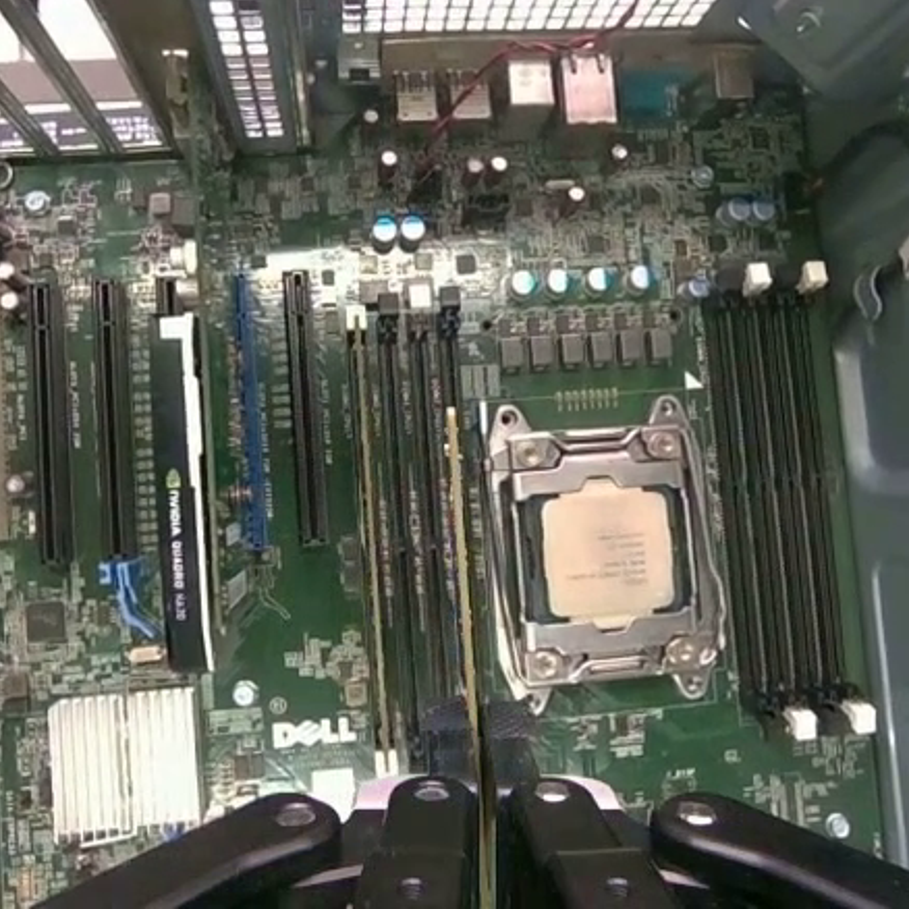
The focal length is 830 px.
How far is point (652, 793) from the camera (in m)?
0.275
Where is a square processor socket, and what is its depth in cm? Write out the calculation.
Pixel: (604, 586)
Edges: (591, 430), (613, 678)
Span in pixels = √((613 − 591)² + (678 − 430)²) = 249 px
Physical span ≈ 8.3 cm
Depth = focal length × physical span ÷ span in pixels = 830 × 8.3 ÷ 249 = 27.7 cm
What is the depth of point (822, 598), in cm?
28.1
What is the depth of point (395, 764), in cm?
26.7
